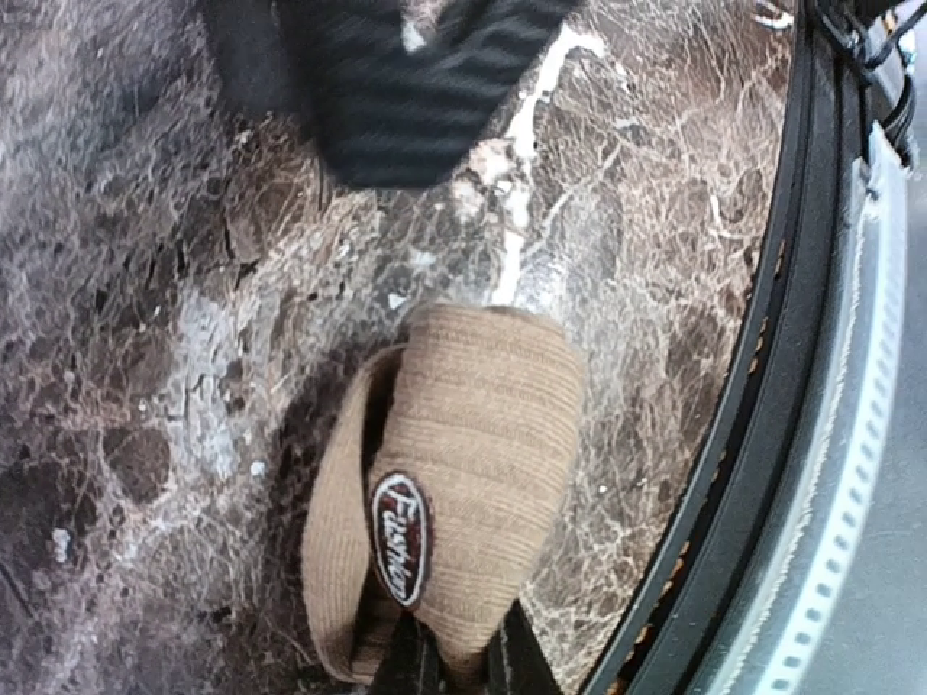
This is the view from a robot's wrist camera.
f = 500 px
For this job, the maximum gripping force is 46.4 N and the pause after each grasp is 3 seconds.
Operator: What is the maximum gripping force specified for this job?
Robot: The maximum gripping force specified for this job is 46.4 N.
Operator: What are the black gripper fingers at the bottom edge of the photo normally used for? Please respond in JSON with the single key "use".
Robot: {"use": "grasping and holding objects"}
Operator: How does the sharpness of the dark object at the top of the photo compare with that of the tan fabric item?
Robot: The dark object at the top appears blurred, whereas the tan fabric item is noticeably sharper.
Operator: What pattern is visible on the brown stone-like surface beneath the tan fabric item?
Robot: Marbled, with pale veins
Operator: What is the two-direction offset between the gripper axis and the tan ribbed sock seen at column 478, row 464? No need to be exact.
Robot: Right 0.00 meters, up 0.04 meters.
